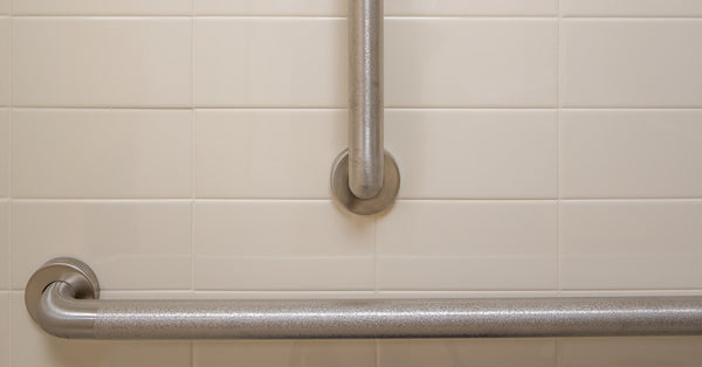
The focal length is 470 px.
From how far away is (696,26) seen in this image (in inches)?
23.0

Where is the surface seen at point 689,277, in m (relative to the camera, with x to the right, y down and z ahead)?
(0.43, 0.12, 0.59)

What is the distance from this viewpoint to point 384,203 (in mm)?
573

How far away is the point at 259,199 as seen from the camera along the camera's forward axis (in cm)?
58

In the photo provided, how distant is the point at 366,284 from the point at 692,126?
45 cm

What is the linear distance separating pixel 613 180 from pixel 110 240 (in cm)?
63

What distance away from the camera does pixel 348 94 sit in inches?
22.0

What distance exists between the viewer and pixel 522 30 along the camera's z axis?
1.90 feet

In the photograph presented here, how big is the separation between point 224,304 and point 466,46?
0.42 meters

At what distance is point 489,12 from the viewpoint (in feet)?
1.90

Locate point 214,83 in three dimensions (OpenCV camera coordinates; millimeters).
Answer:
(-168, -123, 576)

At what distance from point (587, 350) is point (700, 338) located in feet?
0.47

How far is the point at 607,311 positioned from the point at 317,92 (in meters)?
0.41

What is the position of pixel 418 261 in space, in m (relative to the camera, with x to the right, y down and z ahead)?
(0.08, 0.10, 0.58)

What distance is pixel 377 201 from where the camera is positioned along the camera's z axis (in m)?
0.57

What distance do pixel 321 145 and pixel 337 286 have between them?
0.58 feet

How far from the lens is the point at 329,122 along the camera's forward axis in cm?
58

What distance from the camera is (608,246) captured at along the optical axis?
588 millimetres
